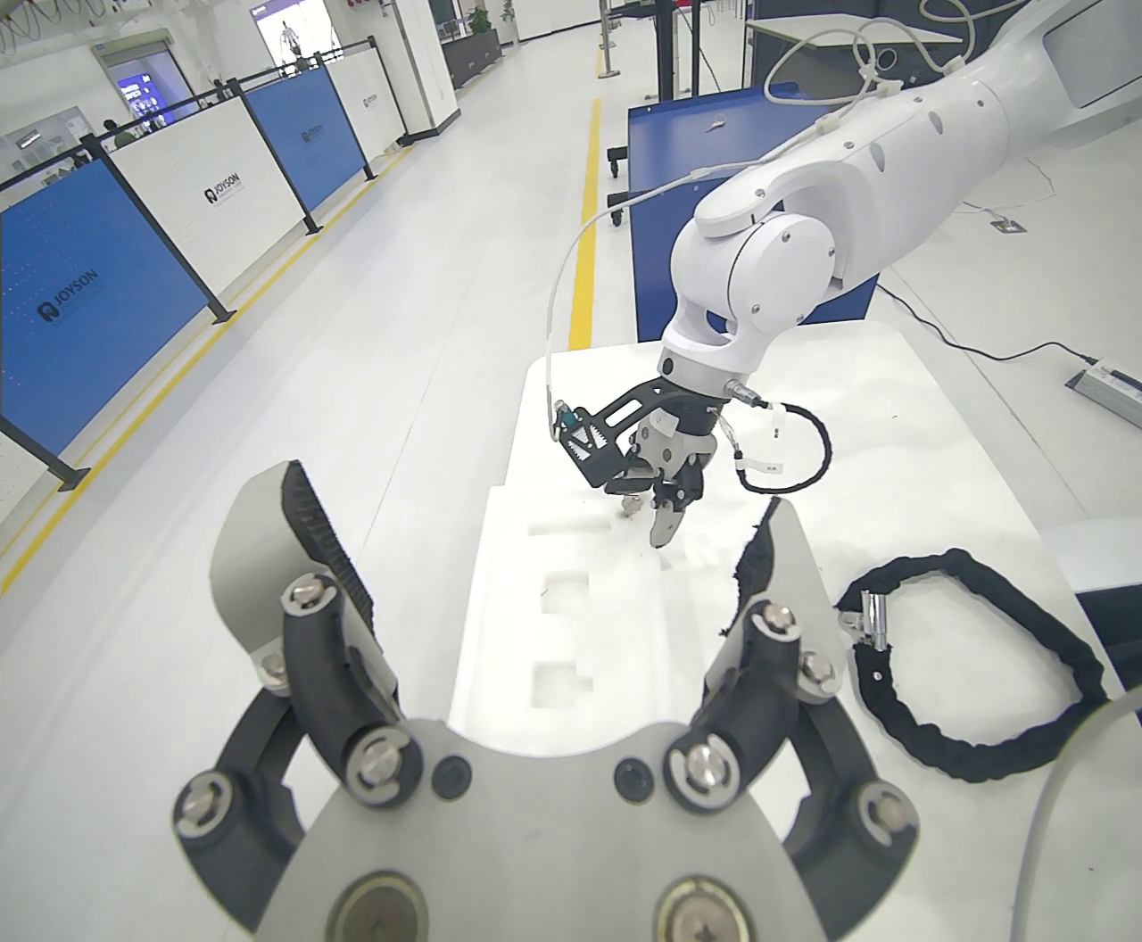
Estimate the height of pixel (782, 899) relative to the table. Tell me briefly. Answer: Measured up from the table, pixel (782, 899) is at 371 millimetres.
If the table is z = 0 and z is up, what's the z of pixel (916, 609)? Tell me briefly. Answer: Pixel (916, 609) is 0 millimetres above the table.
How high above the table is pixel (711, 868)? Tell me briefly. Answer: Measured up from the table, pixel (711, 868) is at 372 millimetres.
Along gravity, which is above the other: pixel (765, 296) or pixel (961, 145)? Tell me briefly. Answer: The one that's higher is pixel (961, 145).
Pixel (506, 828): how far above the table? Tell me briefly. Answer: Pixel (506, 828) is 376 millimetres above the table.
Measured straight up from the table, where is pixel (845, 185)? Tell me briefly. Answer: Measured up from the table, pixel (845, 185) is at 333 millimetres.
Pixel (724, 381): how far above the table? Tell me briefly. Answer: Relative to the table, the height of pixel (724, 381) is 220 millimetres.
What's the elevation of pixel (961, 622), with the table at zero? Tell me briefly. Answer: Pixel (961, 622) is 0 millimetres above the table.
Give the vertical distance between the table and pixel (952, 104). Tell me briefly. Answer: Relative to the table, the height of pixel (952, 104) is 369 millimetres.
